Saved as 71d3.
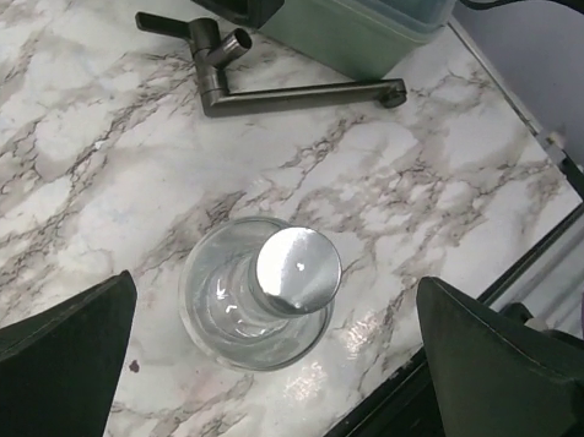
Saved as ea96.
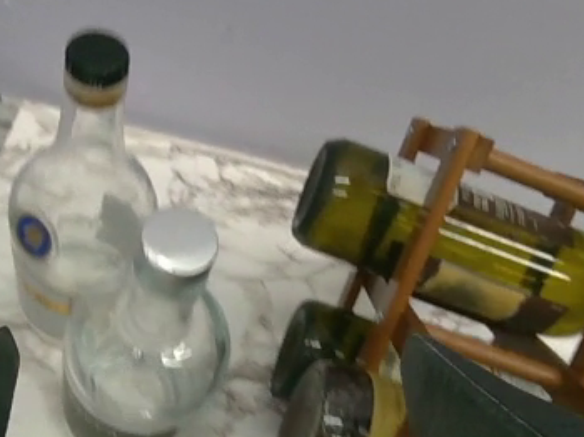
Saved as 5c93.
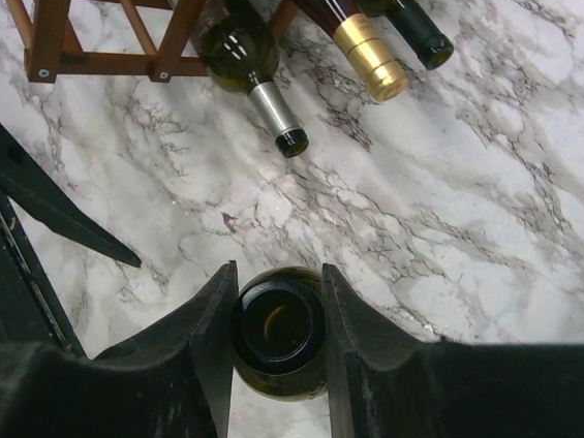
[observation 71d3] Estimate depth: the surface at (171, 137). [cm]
approx. 42.7 centimeters
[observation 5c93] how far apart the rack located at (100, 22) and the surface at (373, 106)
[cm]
approx. 37.9 centimeters
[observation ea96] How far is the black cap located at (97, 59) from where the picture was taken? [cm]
approx. 28.7 centimeters
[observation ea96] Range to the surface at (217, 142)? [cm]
approx. 62.1 centimeters
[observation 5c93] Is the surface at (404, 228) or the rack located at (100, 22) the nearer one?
the surface at (404, 228)
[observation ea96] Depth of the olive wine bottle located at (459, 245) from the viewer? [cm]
approx. 40.1 centimeters
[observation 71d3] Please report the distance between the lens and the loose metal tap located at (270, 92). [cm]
approx. 43.0 centimeters
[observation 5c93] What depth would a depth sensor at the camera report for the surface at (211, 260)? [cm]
approx. 43.9 centimeters
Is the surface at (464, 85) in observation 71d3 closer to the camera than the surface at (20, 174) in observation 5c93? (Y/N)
N
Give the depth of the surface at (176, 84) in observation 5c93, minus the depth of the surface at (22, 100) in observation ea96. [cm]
-9.4 centimeters
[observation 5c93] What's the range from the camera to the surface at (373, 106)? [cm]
approx. 44.9 centimeters
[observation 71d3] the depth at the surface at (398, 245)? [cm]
approx. 45.1 centimeters
